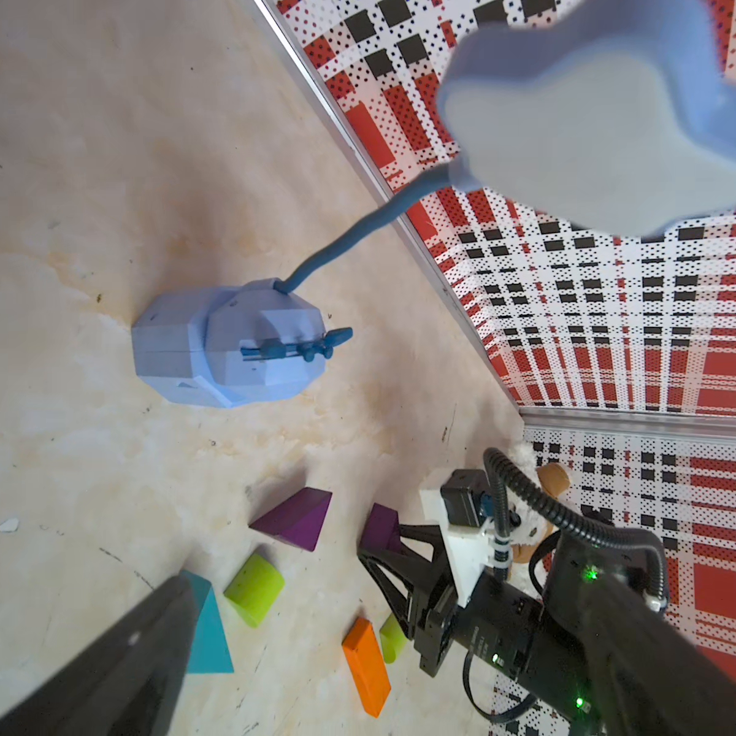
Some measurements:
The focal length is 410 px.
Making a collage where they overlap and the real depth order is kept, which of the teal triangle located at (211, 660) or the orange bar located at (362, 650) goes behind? the orange bar
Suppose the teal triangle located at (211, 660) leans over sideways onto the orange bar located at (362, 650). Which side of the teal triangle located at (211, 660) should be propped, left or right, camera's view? right
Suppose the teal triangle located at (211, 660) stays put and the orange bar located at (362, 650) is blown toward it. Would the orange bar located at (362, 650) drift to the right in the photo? no
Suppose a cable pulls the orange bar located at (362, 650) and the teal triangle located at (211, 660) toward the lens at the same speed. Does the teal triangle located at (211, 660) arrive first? yes
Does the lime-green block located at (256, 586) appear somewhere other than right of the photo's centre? yes
